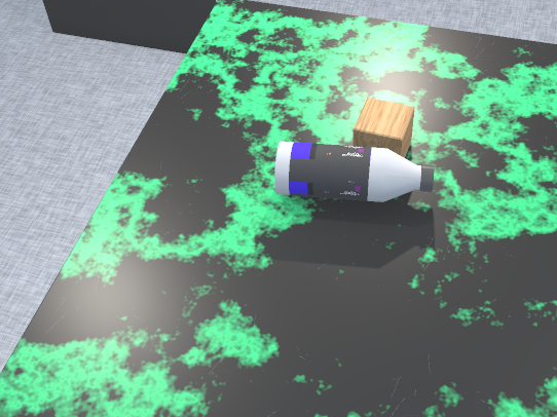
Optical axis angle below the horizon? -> 50 degrees
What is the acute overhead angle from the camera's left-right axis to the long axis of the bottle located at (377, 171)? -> 8 degrees
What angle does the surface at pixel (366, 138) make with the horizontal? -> 89 degrees
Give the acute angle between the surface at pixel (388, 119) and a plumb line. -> 90 degrees
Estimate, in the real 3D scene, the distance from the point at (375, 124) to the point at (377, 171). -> 6.7 centimetres
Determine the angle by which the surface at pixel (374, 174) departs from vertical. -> 48 degrees
